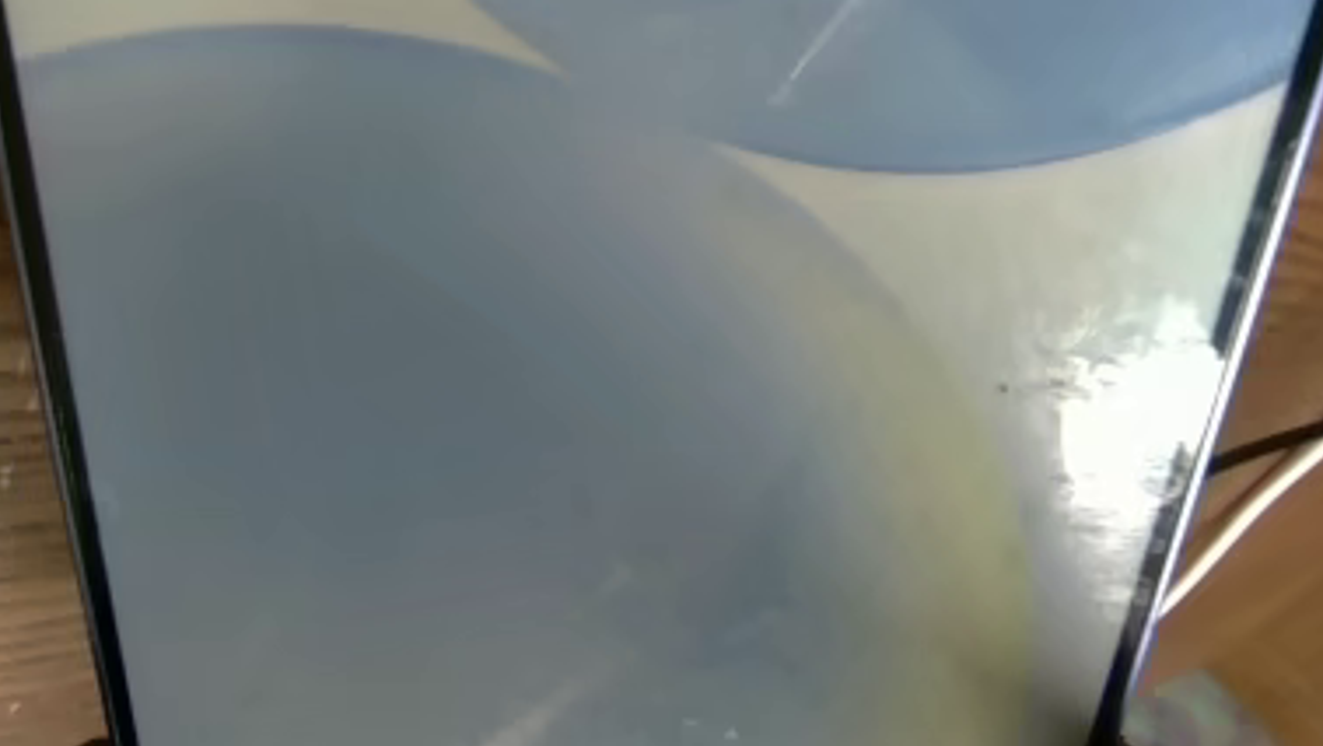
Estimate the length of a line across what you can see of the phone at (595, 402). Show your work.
Real span ≈ 7.5 cm
Edge pixels: (47, 402), (1216, 402)
Apparent span = 1216 - 47 = 1169 px
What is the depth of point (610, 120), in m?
0.065
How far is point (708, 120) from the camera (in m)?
0.065
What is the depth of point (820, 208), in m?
0.068
